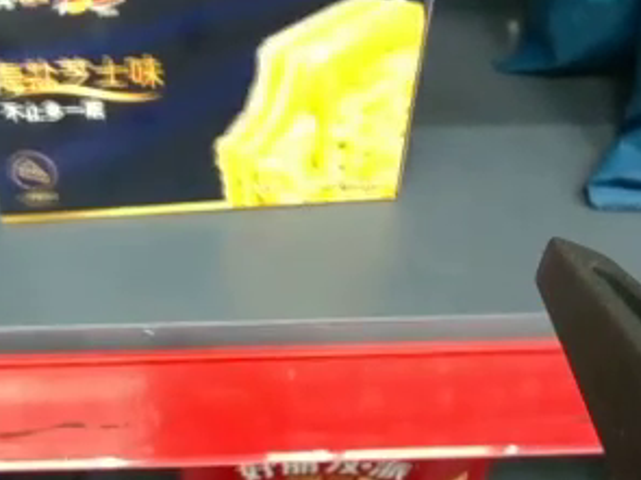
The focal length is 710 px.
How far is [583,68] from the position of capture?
1.280 ft

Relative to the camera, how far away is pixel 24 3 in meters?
0.22

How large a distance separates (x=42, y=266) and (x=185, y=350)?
2.56 inches

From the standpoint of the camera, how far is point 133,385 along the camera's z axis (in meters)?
0.22

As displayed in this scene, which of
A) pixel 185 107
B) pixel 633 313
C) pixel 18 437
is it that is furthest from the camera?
pixel 185 107

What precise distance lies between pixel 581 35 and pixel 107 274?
26.9 cm

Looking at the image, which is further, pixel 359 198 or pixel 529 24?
pixel 529 24

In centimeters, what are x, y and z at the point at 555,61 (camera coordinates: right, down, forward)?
(11.8, -9.1, 38.8)

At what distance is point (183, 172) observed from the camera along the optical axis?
26.4cm

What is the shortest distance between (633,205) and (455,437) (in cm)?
12.3

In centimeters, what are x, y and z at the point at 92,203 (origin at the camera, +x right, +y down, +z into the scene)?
(-8.8, -1.4, 26.4)

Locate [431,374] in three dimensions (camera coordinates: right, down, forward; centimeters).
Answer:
(3.4, 4.3, 23.2)

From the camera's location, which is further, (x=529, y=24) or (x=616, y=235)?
(x=529, y=24)

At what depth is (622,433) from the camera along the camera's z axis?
0.10m

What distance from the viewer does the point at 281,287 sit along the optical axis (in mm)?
244

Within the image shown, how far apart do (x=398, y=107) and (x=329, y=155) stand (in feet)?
0.10

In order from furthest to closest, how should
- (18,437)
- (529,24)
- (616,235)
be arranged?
(529,24) → (616,235) → (18,437)

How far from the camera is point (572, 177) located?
1.032ft

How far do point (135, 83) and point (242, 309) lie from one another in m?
0.09

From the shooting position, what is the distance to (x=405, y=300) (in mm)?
244

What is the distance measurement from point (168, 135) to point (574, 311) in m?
0.17

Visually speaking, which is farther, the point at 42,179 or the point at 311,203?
the point at 311,203

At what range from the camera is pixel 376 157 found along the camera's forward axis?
0.28 metres
